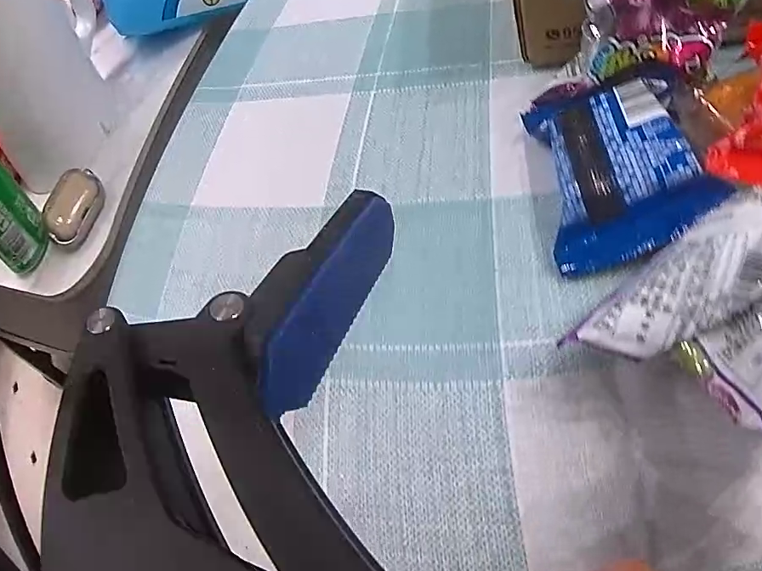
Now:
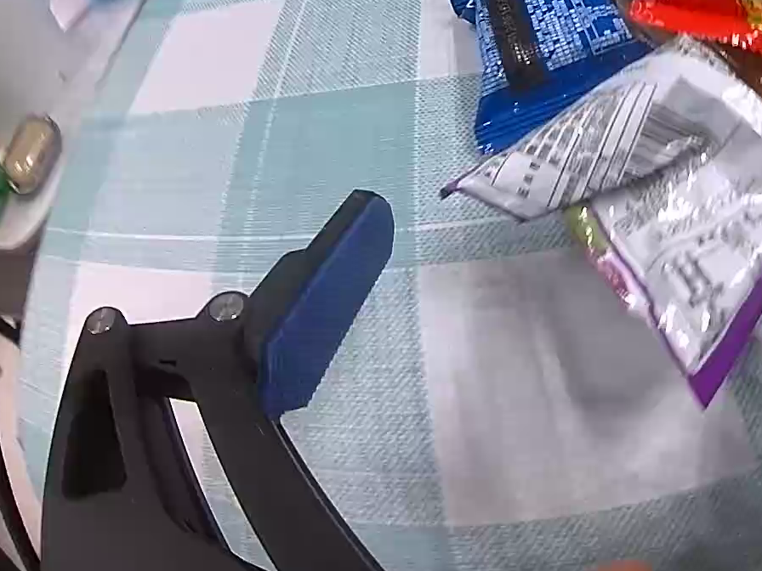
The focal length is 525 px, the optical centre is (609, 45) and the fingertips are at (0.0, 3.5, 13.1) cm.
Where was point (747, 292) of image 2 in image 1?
out of view
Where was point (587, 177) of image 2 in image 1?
[696, 319]
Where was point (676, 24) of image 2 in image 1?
[750, 173]
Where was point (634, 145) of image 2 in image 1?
[733, 287]
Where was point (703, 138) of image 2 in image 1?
out of view
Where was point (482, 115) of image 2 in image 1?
[562, 240]
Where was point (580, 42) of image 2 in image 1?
[655, 176]
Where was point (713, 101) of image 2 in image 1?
out of view
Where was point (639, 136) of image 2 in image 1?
[736, 279]
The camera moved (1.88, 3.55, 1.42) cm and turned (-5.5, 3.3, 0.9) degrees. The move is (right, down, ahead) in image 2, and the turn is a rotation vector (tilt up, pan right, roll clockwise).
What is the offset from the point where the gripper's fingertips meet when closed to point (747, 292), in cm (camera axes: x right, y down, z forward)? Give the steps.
In image 1: out of view, so can't triangulate
Depth ≈ 11.3 cm
Right of the camera ≈ 3.3 cm
Down from the camera ≈ 5.9 cm
Offset = (right, down, depth) - fingertips = (3.3, 5.9, 11.3) - (0.0, 3.5, 13.1) = (3.3, 2.4, -1.8) cm
Is that point where the fingertips would close? no
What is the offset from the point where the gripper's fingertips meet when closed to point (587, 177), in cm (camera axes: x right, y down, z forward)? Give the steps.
In image 1: (696, 319)
Lens distortion: too large to triangulate
Depth ≈ 13.7 cm
Right of the camera = (x - centre x) * depth / focal length = (587 - 609) * 13.7 / 525 = -0.6 cm
Down from the camera = (y - centre y) * depth / focal length = (177 - 45) * 13.7 / 525 = 3.4 cm
Offset = (right, down, depth) - fingertips = (-0.6, 3.4, 13.7) - (0.0, 3.5, 13.1) = (-0.6, -0.1, 0.6) cm
Is that point where the fingertips would close? maybe
